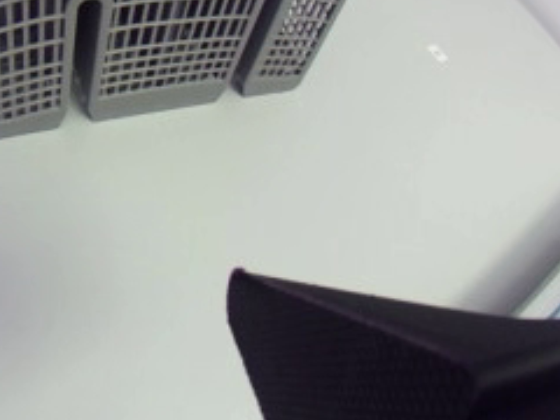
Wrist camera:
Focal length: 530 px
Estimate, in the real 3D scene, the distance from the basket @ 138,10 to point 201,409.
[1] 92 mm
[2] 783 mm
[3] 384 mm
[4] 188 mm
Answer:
[4] 188 mm
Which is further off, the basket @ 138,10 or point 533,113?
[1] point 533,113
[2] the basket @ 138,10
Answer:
[1] point 533,113
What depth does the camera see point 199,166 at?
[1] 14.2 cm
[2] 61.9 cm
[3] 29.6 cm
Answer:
[3] 29.6 cm
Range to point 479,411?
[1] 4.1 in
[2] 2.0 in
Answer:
[2] 2.0 in
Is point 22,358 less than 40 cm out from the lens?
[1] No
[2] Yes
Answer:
[2] Yes
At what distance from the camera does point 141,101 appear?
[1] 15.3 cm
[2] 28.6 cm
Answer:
[2] 28.6 cm
